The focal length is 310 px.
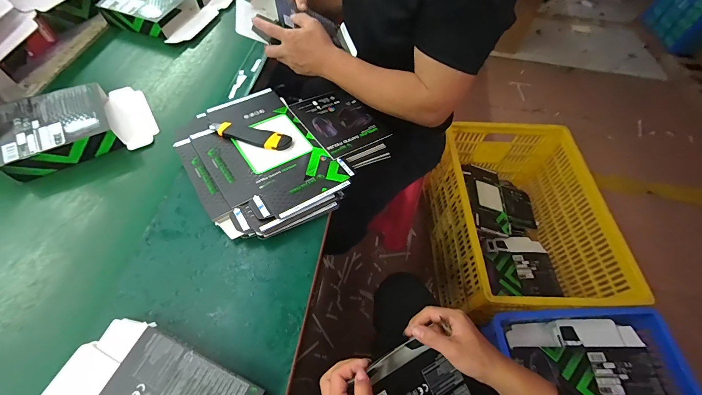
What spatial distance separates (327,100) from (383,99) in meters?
0.144

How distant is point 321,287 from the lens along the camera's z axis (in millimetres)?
1296

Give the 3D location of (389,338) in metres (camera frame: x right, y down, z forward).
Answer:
(0.089, 0.327, 0.723)

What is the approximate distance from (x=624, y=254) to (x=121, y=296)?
1307mm

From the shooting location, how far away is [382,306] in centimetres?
74.4

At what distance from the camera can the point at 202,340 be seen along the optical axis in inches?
17.85

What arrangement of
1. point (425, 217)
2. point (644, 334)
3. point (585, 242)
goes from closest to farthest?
point (644, 334) < point (585, 242) < point (425, 217)

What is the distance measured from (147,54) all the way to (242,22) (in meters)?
0.332

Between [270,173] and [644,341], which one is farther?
[644,341]

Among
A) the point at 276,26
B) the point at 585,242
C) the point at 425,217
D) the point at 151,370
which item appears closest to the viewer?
the point at 151,370

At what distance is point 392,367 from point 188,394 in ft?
0.947

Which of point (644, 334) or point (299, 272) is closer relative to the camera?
point (299, 272)

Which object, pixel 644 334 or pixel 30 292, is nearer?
pixel 30 292

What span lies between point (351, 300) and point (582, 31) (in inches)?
97.07

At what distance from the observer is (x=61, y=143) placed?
1.868 ft

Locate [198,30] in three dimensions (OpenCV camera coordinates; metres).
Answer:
(-0.420, -0.458, 0.857)

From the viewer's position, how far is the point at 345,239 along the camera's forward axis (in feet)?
2.946

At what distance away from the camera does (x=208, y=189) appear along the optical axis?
1.798 feet

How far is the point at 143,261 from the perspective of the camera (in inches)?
20.12

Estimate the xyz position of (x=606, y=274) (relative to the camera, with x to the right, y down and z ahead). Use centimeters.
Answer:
(83.7, 25.3, 102.2)

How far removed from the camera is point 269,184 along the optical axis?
1.835 ft

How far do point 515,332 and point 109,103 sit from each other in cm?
119.3

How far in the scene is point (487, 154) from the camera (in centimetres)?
137.8
